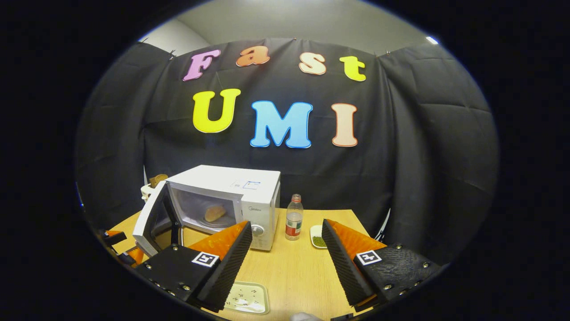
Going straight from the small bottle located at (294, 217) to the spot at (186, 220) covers 43 cm.
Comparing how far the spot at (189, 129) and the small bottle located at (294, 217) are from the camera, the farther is the spot at (189, 129).
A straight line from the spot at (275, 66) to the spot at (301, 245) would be 106 cm long.
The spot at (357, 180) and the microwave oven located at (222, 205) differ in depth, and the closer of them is the microwave oven located at (222, 205).
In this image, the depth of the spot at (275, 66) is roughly 69 cm.
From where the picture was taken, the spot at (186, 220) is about 42 cm away.
